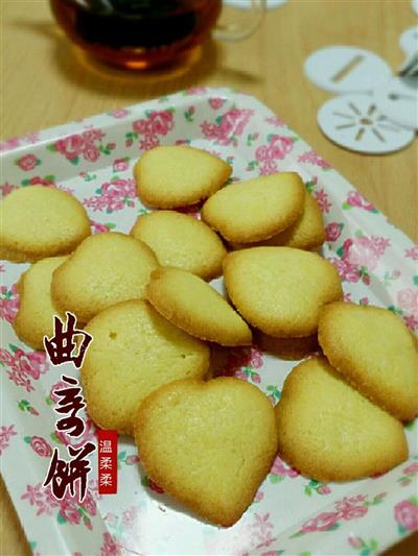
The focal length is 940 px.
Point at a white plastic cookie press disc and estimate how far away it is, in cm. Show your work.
Pixel: (361, 125)
Edge pixels: (320, 110), (408, 143)
Size in pixels = √((408 − 320)² + (143 − 110)²) = 94 px
Real size ≈ 4.9 cm
Distance = focal length × real size ÷ size in pixels = 940 × 4.9 ÷ 94 = 49.0 cm
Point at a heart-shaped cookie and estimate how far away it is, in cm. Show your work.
Pixel: (208, 443)
Edge pixels: (163, 386), (252, 500)
Size in pixels = √((252 − 163)² + (500 − 386)²) = 145 px
Real size ≈ 4.8 cm
Distance = focal length × real size ÷ size in pixels = 940 × 4.8 ÷ 145 = 31.1 cm
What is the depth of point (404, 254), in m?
0.37
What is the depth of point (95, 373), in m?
0.33
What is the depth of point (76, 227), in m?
0.39
